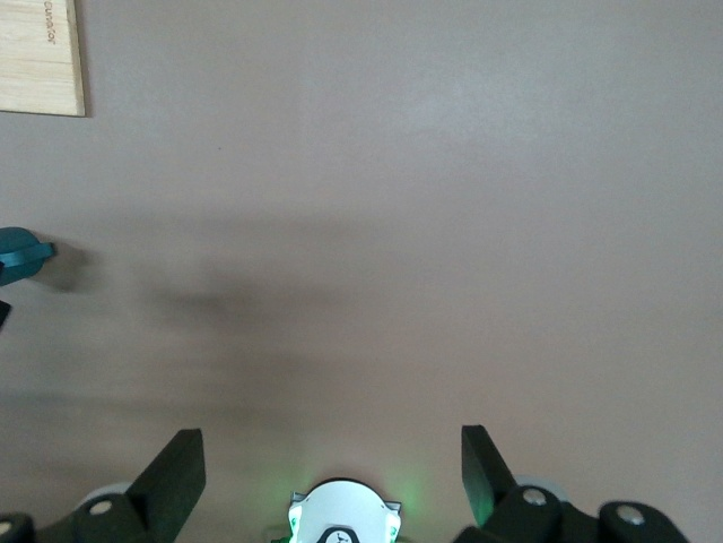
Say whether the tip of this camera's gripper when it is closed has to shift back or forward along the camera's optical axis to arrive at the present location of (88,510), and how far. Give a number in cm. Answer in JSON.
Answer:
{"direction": "back", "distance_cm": 6.1}

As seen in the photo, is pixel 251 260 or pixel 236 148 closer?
pixel 236 148

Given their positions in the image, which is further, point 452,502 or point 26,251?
point 452,502

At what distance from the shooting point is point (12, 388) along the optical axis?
705mm

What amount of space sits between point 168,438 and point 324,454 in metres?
0.259

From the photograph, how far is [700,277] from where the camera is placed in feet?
1.964

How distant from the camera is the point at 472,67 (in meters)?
0.547

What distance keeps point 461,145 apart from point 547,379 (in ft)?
1.201

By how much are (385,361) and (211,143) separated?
396 mm

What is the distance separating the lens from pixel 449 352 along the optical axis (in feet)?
2.127

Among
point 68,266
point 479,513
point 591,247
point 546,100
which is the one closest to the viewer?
point 479,513

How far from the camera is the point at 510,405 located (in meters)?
0.665

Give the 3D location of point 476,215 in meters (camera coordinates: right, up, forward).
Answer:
(0.152, 0.078, 0.594)

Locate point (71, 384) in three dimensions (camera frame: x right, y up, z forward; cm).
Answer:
(-47.2, -17.9, 69.8)

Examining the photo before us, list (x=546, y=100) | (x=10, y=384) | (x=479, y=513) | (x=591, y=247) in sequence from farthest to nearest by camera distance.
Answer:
1. (x=10, y=384)
2. (x=591, y=247)
3. (x=546, y=100)
4. (x=479, y=513)

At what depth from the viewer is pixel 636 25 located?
20.61 inches

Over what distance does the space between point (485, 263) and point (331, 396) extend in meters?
0.308

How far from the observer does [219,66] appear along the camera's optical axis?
0.564 m

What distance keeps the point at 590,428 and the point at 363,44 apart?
64.2 centimetres

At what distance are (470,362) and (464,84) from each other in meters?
0.387

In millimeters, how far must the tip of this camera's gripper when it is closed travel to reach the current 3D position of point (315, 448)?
588

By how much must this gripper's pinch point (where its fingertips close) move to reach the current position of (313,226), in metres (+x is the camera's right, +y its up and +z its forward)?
(-0.060, 0.124, 0.447)

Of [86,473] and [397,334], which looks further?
[86,473]

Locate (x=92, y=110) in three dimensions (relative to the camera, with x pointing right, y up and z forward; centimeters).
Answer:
(-36.9, 22.0, 58.6)

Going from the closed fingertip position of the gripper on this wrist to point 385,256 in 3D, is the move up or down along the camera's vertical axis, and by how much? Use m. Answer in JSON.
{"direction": "up", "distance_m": 0.084}

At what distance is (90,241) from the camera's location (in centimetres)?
63.5

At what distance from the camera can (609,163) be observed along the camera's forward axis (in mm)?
567
